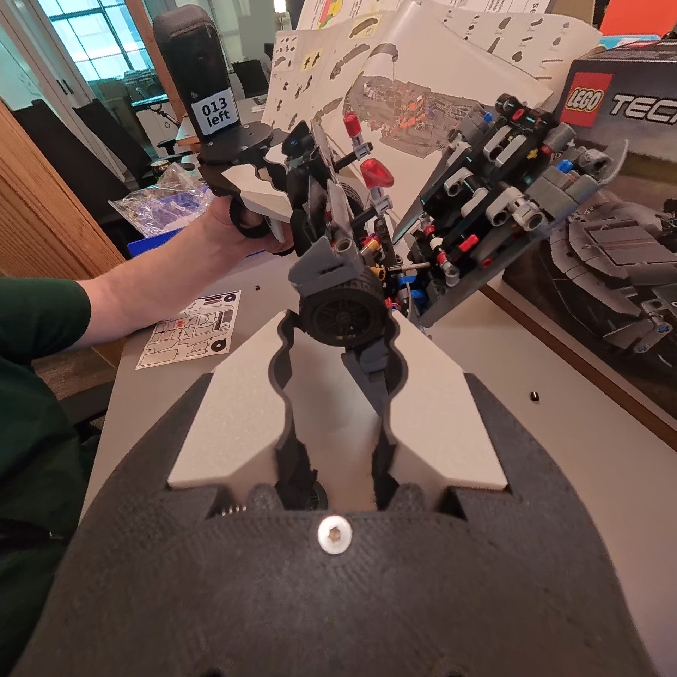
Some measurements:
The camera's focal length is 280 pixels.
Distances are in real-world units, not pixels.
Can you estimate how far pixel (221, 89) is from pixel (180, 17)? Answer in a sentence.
As the crow flies, pixel (180, 17) to pixel (221, 89) is 1.8 inches.
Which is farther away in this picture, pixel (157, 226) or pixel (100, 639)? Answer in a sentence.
Between pixel (100, 639) and pixel (157, 226), the one that lies farther from the camera is pixel (157, 226).
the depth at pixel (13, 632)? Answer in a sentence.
The camera depth at pixel (13, 632) is 11.9 inches.
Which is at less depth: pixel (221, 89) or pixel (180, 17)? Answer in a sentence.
Of pixel (180, 17) and pixel (221, 89), the one nearer the lens is pixel (180, 17).
